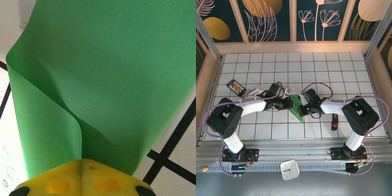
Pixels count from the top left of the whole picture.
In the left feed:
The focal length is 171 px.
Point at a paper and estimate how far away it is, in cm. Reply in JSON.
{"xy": [112, 65], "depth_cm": 8.7}
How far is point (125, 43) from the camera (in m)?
0.08
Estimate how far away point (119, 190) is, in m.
0.06
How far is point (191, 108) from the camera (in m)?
0.07
